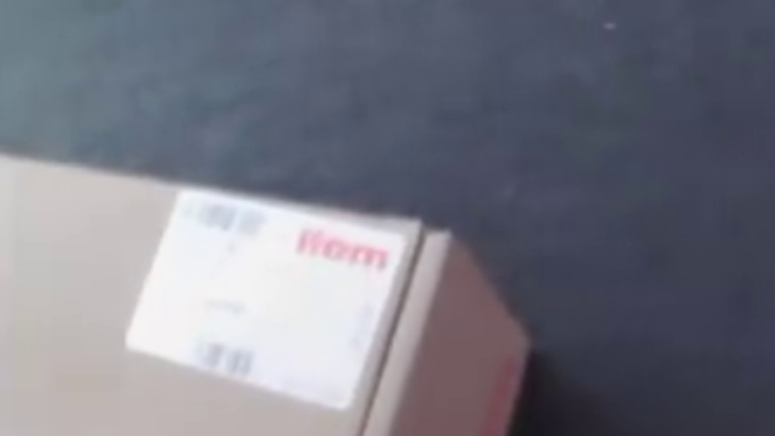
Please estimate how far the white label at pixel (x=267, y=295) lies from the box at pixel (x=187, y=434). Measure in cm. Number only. 4.0
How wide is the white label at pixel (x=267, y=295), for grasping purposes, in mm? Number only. 47
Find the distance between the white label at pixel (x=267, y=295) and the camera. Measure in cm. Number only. 31.5
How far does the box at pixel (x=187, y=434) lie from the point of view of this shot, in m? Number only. 0.308
